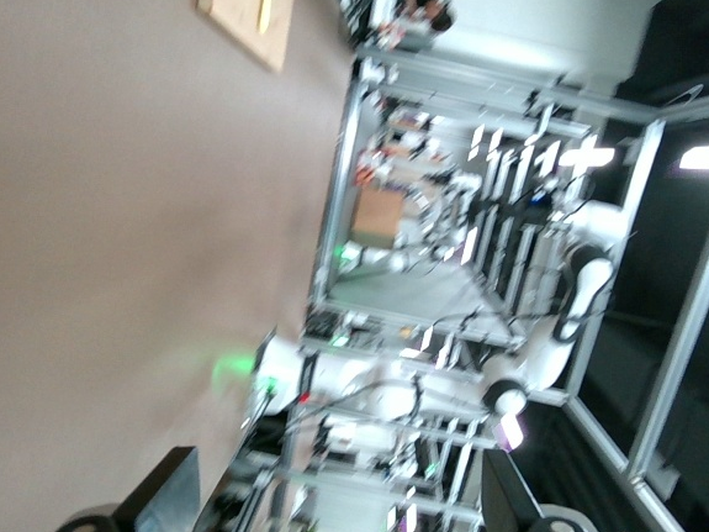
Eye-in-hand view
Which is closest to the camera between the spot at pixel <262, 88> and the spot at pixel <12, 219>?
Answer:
The spot at pixel <12, 219>
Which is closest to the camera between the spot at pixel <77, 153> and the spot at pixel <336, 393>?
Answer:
The spot at pixel <77, 153>
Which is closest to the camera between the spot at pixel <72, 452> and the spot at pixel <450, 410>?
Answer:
The spot at pixel <72, 452>
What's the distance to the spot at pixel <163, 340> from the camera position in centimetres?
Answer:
63.9 cm
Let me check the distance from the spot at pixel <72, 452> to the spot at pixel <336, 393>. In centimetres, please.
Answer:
95.2 cm
